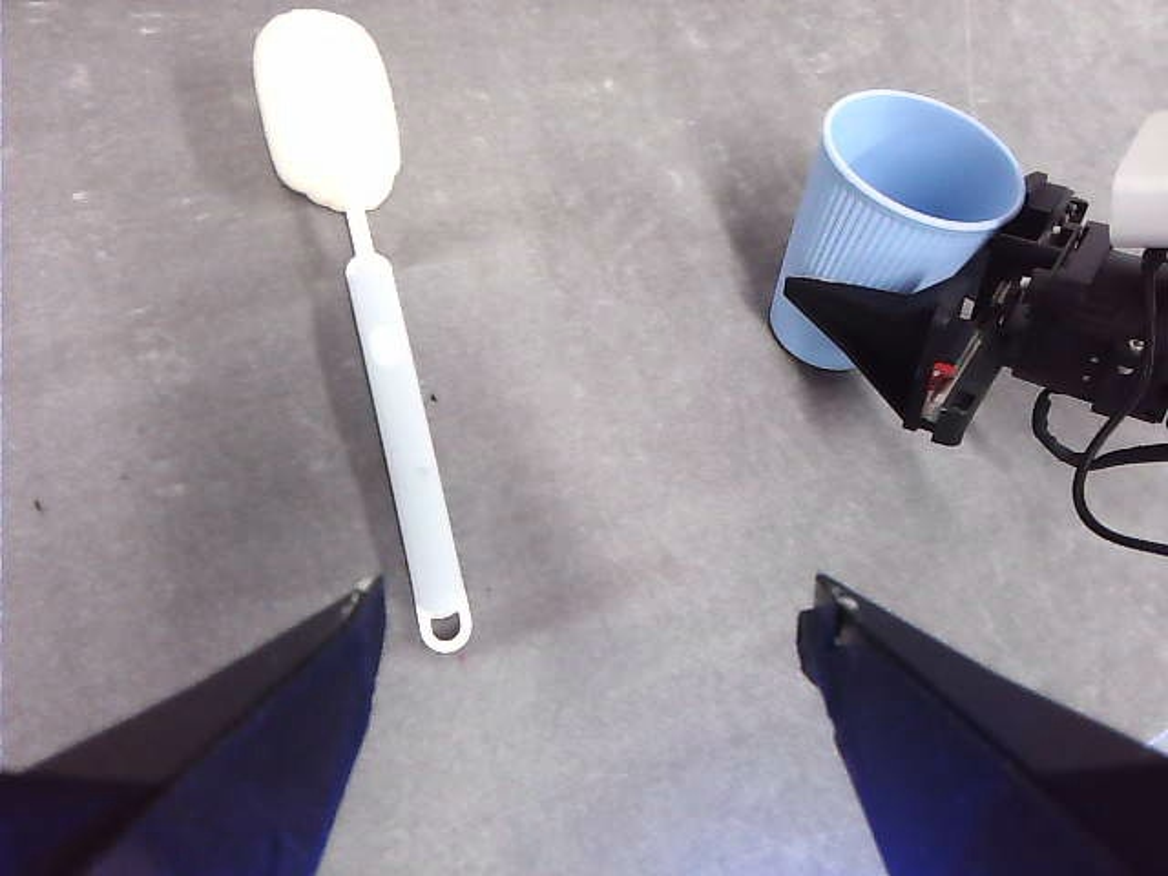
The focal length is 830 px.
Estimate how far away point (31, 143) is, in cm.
34.8
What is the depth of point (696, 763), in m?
0.32
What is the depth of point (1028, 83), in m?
0.57
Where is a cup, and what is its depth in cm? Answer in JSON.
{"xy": [915, 183], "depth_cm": 36.9}
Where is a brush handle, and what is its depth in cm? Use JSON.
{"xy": [427, 537], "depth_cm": 31.5}
